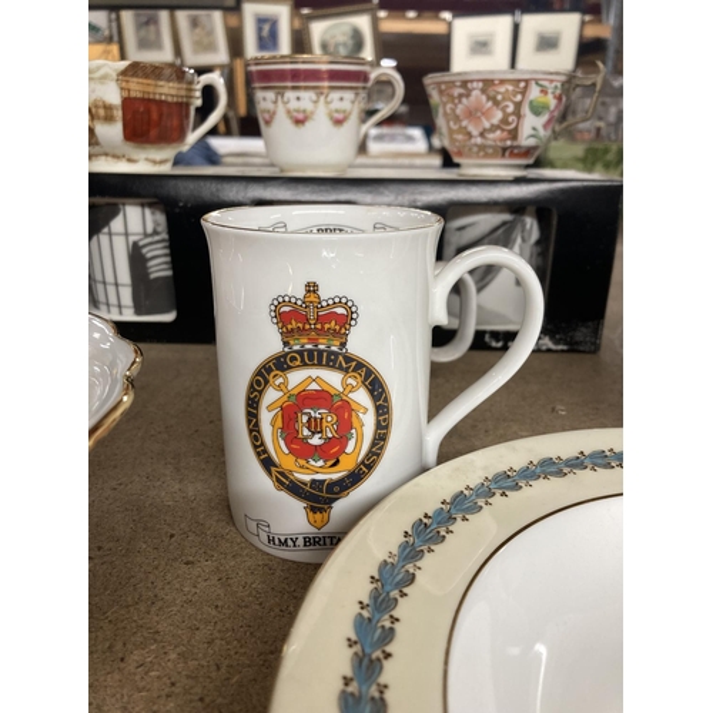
The floral patterned teacup at pixel (502, 116) sits 50.5 cm from the camera.
The decorated porcelain cup at pixel (337, 360) sits 31.7 cm from the camera.
The scene depth at pixel (264, 454) is 32.9 cm.
Between the gold rim on mug at pixel (315, 206) and pixel (325, 598), the one lying at greater depth is the gold rim on mug at pixel (315, 206).
A string stretched from the floral patterned teacup at pixel (502, 116) to the gold rim on mug at pixel (315, 206) would measure 18.1 cm.
